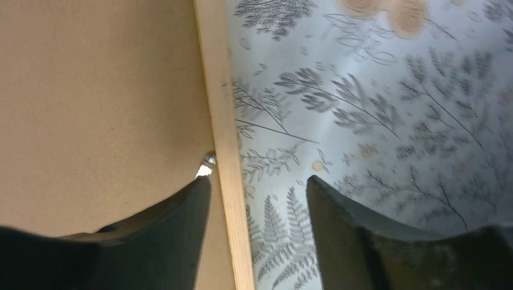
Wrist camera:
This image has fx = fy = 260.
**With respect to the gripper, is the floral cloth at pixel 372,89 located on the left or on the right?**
right

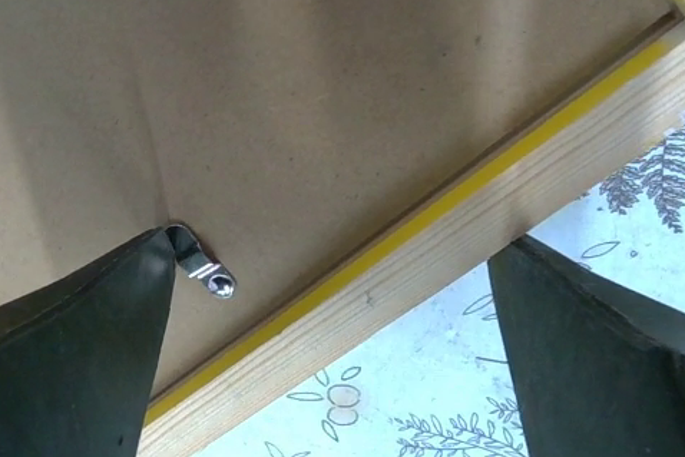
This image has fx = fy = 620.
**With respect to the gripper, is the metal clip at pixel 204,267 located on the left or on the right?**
left

